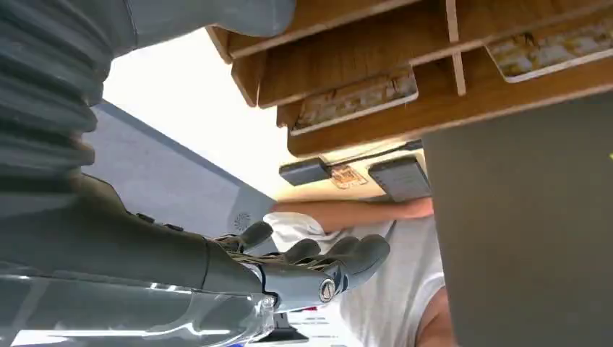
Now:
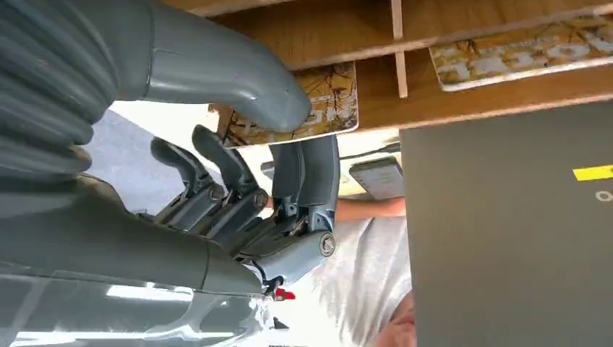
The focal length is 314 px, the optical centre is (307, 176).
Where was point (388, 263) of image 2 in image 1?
[412, 268]
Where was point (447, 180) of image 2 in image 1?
[475, 171]
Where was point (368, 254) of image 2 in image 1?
[391, 258]
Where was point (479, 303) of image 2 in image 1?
[521, 297]
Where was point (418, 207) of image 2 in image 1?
[446, 200]
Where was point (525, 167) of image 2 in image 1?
[559, 154]
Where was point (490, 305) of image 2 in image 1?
[533, 298]
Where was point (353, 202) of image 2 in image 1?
[372, 204]
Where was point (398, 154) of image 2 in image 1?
[420, 152]
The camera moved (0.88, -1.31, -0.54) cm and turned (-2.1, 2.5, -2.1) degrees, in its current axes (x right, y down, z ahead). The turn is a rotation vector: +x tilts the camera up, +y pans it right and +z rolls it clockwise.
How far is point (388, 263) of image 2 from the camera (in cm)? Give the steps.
Match in image 1: (412, 268)
Lens distortion: small
Without the rotation = (412, 268) rotated by (2.1, -2.5, 2.1) degrees = (393, 258)
Parallax in x = 393 − 388 = 5 px, too small to triangulate
Depth ≈ 60.7 cm
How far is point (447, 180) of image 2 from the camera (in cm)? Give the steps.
Match in image 1: (475, 171)
Lens distortion: small
Without the rotation = (475, 171) rotated by (2.1, -2.5, 2.1) degrees = (458, 166)
Parallax in y = 166 − 180 = -14 px
Pixels from centre = 166 − 176 = -10 px
Depth = (focal length × move down − pixels from centre × move ahead) / parallax = (314 × (-1.31) − (-10) × (-0.54)) / (-14) = (-411.34 − 5.4) / (-14) = -416.74 / (-14) = 29.8 cm
